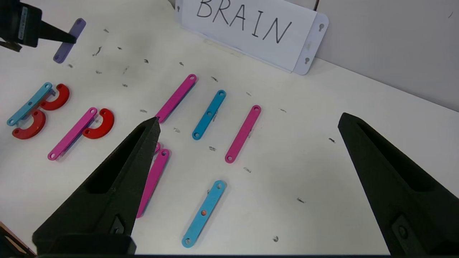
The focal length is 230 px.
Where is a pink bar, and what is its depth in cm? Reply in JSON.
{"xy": [80, 125], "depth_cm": 47.2}
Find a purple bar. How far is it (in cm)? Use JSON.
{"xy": [66, 47], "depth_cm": 40.7}
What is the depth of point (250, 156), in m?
0.430
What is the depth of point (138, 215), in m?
0.400
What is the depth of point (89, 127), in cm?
48.0
